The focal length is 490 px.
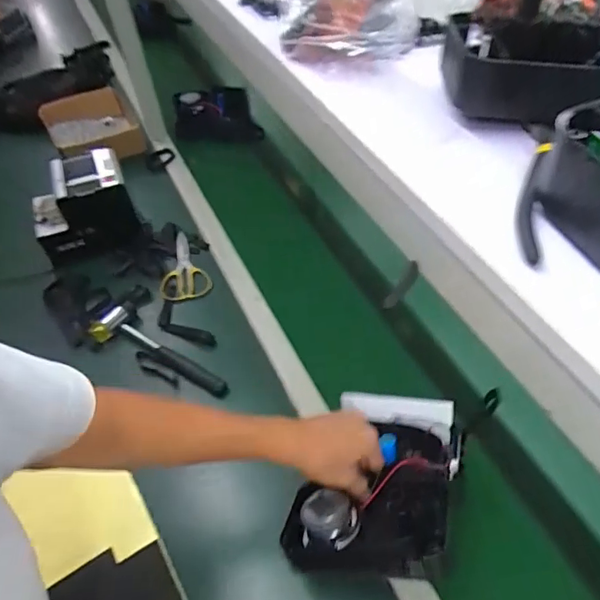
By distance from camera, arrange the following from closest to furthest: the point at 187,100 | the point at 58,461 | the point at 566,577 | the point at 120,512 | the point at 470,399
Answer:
the point at 58,461 < the point at 566,577 < the point at 120,512 < the point at 470,399 < the point at 187,100

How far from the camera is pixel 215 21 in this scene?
1.748ft

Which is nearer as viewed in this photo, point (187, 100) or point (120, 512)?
point (120, 512)

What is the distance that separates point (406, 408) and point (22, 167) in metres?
1.208

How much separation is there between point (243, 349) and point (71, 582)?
14.89 inches

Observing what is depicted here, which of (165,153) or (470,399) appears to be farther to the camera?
(165,153)

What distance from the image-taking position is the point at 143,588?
1.986 feet

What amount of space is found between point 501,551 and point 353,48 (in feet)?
1.969

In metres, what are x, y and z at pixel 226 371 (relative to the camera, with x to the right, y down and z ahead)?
(-0.118, 0.118, 0.817)

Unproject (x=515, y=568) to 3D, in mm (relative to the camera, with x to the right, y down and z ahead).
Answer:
(268, 335, 586)

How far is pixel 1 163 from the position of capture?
4.356ft

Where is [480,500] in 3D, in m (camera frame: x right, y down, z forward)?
(0.236, 0.262, 0.617)

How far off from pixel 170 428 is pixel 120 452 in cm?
4.8

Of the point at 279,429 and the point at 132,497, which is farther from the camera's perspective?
the point at 132,497

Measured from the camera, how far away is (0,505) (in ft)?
1.003

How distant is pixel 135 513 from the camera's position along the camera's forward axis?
64.9cm

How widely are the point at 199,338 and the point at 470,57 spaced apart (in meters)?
0.654

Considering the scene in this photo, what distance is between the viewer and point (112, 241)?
967mm

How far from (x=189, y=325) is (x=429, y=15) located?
0.621m

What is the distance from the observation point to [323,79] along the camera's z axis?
38.7cm

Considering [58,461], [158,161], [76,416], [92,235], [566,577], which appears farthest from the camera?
[158,161]

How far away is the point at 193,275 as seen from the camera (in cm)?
93.9

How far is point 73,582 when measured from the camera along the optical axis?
60.5 centimetres
